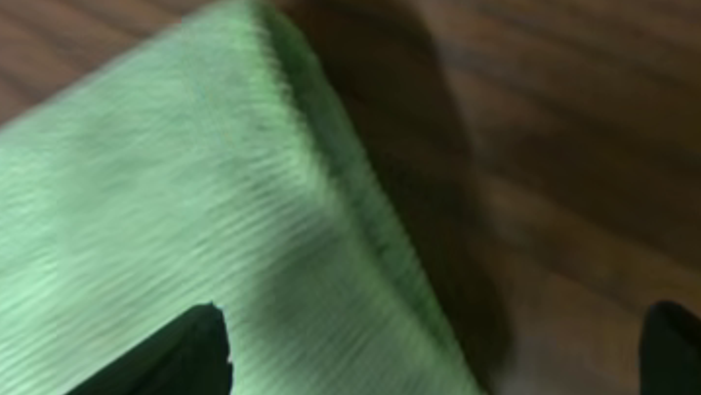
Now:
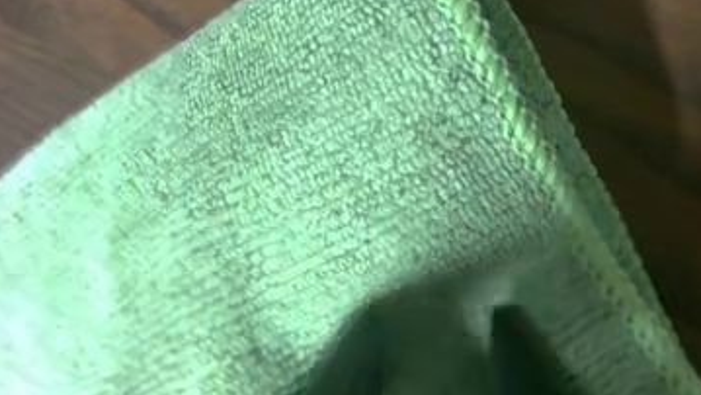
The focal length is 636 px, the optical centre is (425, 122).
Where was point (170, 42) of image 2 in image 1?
[25, 103]
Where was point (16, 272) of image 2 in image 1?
out of view
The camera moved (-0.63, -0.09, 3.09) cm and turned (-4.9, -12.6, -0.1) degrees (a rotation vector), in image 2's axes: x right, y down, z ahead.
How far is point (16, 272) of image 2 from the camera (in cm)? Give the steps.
Match in image 1: out of view, so can't triangulate
Depth by eye ≈ 14.0 cm
